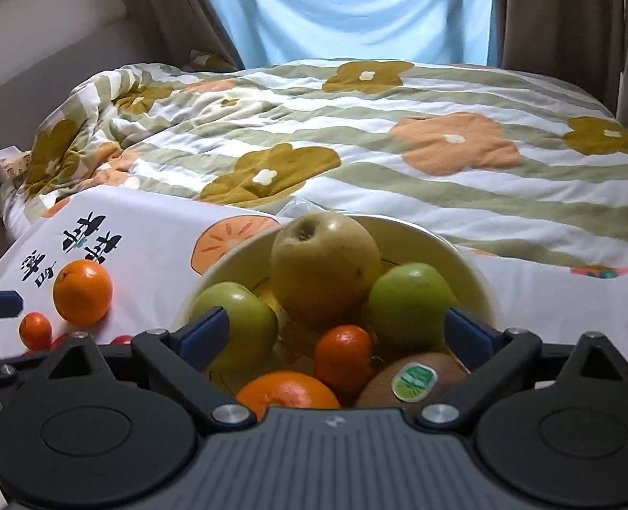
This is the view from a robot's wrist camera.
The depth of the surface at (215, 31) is 57 in.
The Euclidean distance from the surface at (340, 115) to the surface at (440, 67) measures 16 in.
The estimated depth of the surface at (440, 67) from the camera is 38 in.
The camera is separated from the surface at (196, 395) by 3 in.
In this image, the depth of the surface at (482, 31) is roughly 44 in.
